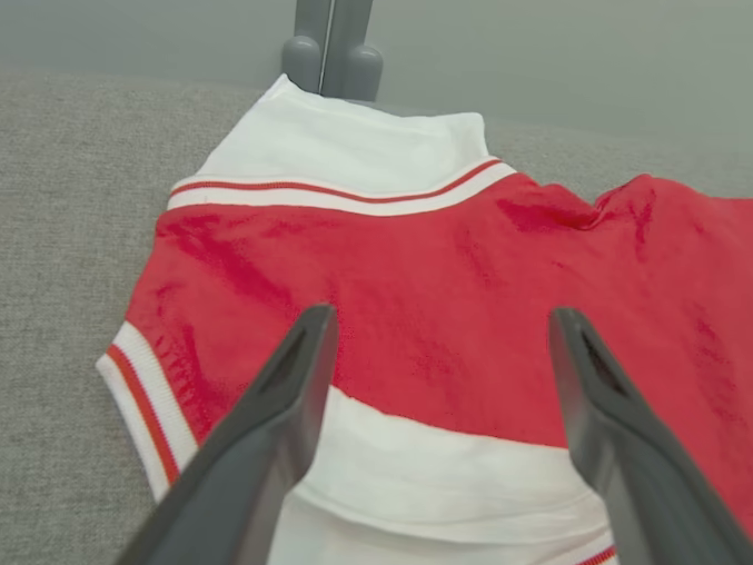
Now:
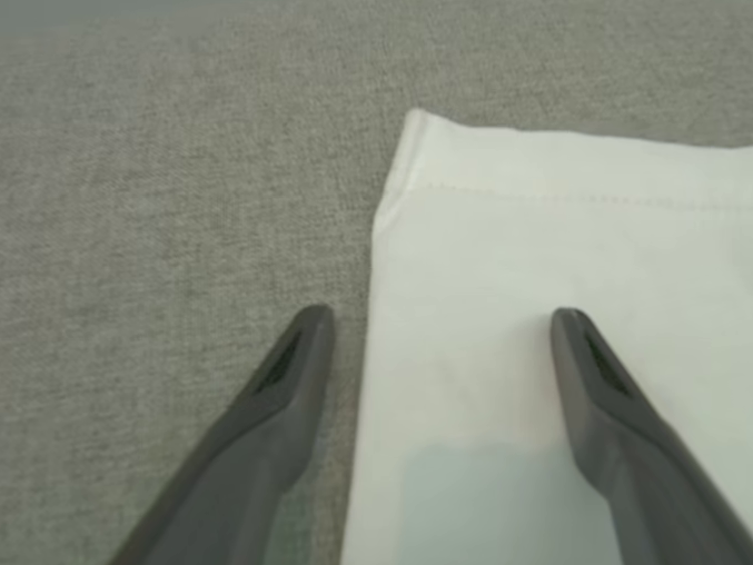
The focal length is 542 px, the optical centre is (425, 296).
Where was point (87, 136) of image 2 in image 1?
[58, 121]
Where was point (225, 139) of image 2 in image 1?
[136, 135]
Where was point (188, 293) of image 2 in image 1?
[107, 192]
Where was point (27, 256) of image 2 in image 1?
[20, 165]
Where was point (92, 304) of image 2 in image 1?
[56, 189]
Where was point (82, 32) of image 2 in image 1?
[58, 73]
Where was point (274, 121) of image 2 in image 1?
[164, 132]
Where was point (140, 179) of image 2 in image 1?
[87, 144]
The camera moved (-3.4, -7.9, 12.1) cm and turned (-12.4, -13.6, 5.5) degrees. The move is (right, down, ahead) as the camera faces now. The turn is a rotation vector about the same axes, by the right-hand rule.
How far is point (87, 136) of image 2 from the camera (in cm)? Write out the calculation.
Same point in image 1: (58, 121)
Lens distortion: too large to triangulate
Depth ≈ 12.5 cm
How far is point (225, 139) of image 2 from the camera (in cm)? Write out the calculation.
Same point in image 1: (136, 135)
Lens distortion: small
With the camera's turn undone = (136, 135) rotated by (12.4, 13.6, -5.5) degrees = (250, 43)
Parallax in y = 43 − 139 = -96 px
Pixels from centre = 43 − 296 = -253 px
Depth = (focal length × move down − pixels from centre × move ahead) ÷ parallax = (542 × (-7.9) − (-253) × 12.1) ÷ (-96) = (-4281.8 − (-3061.3)) ÷ (-96) = -1220.5 ÷ (-96) = 12.7 cm
